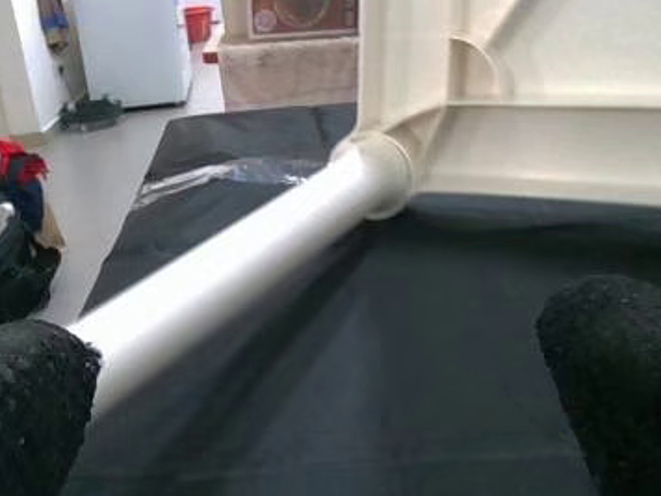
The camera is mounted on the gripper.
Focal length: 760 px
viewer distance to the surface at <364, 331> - 33.9 cm
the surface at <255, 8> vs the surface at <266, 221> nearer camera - The surface at <266, 221>
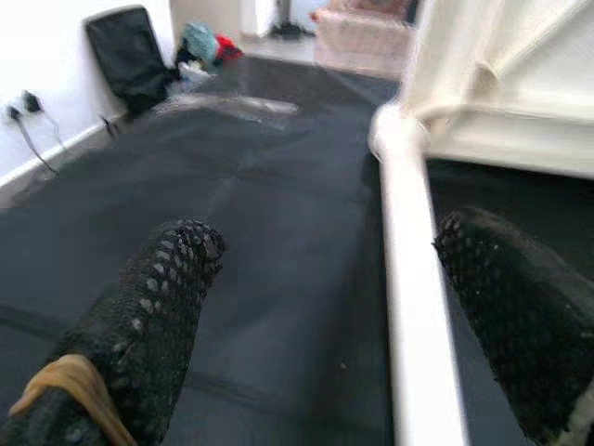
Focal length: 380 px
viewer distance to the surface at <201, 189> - 33.8 cm
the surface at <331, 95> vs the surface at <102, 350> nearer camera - The surface at <102, 350>
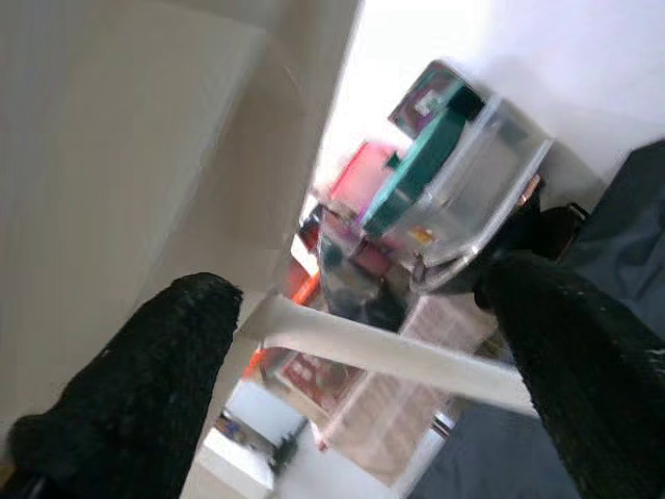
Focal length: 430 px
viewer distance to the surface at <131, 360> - 6.2 cm
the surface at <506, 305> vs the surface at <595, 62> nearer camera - The surface at <506, 305>
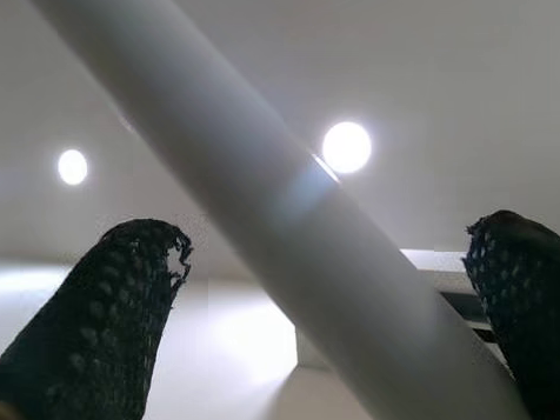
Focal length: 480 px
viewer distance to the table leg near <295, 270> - 8.4 cm
